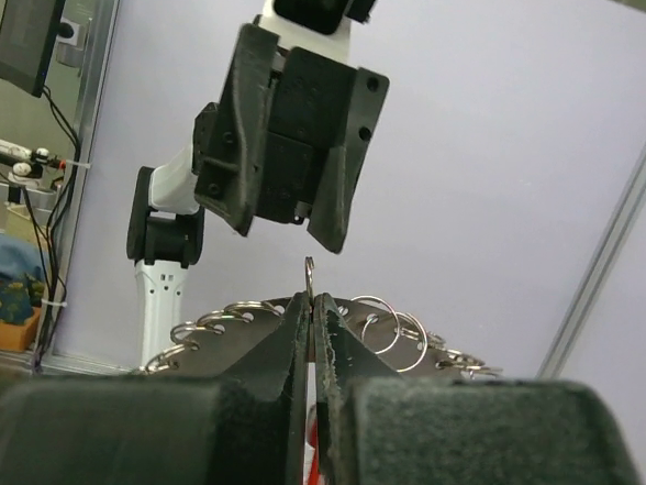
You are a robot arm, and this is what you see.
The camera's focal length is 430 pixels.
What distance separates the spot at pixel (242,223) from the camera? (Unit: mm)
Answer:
182 mm.
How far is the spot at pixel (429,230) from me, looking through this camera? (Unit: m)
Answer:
0.85 m.
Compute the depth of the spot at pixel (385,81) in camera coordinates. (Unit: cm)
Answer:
25 cm.
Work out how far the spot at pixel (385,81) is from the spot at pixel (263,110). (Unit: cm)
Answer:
8 cm.
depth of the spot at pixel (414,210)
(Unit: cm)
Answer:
83 cm.
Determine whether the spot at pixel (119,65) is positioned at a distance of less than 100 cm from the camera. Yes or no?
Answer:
Yes.
